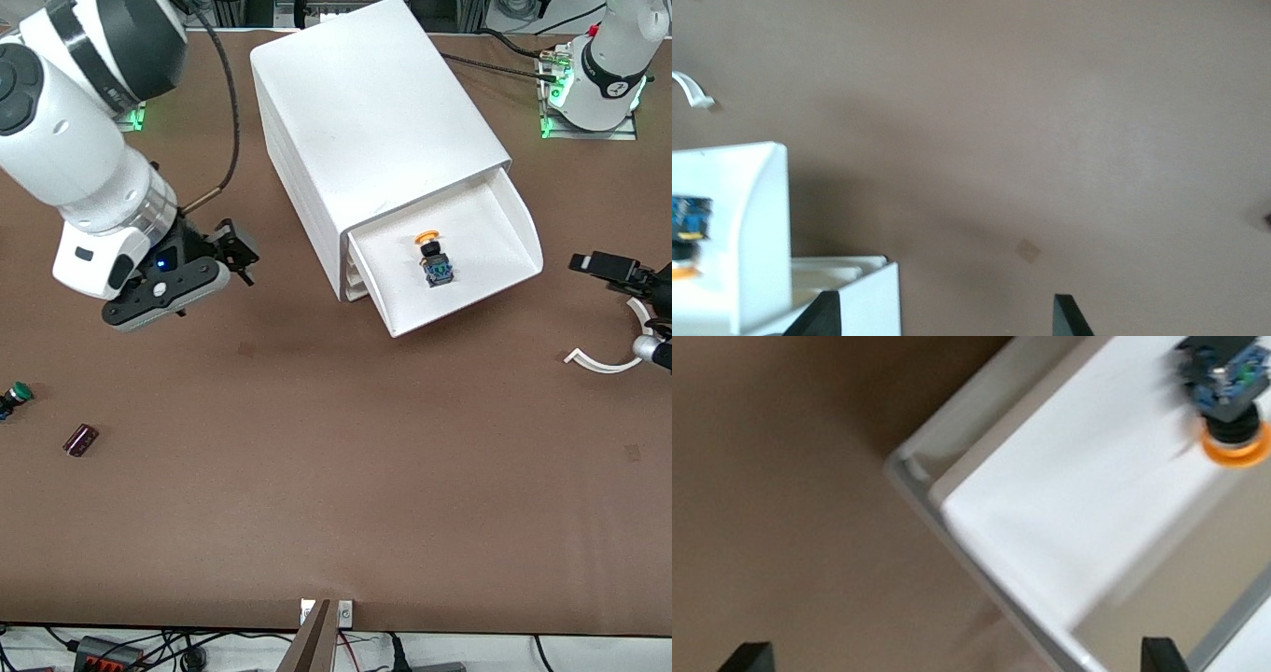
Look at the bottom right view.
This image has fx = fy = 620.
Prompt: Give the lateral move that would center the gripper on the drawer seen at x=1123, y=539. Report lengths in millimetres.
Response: right: 92 mm

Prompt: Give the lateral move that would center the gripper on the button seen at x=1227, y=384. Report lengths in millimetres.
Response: right: 140 mm

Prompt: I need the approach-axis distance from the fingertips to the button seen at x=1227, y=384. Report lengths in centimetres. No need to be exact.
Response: around 20 cm

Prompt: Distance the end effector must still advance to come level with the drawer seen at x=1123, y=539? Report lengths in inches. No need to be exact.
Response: around 10 in

